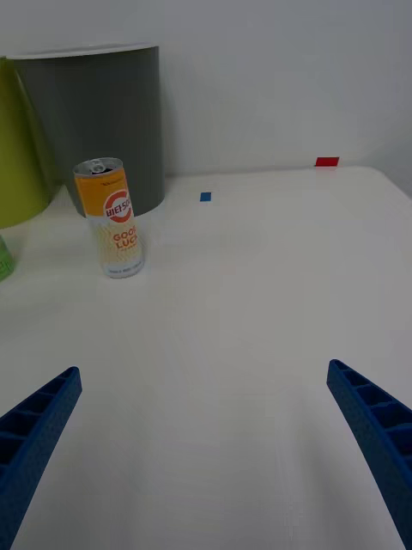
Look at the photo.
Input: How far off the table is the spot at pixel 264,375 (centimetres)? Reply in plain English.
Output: It's 0 centimetres up.
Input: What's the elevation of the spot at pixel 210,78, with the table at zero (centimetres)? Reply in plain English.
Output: It's 17 centimetres up.
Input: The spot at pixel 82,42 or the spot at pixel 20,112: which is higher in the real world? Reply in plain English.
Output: It's the spot at pixel 82,42.
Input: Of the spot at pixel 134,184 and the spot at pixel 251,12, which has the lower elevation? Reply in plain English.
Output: It's the spot at pixel 134,184.
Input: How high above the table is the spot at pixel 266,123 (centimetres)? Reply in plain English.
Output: Its height is 9 centimetres.
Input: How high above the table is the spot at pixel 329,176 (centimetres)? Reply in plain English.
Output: It's 0 centimetres up.
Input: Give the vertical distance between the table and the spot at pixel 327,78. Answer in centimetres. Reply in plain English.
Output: Its height is 16 centimetres.
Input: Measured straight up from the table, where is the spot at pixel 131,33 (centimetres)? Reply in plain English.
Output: It's 24 centimetres up.
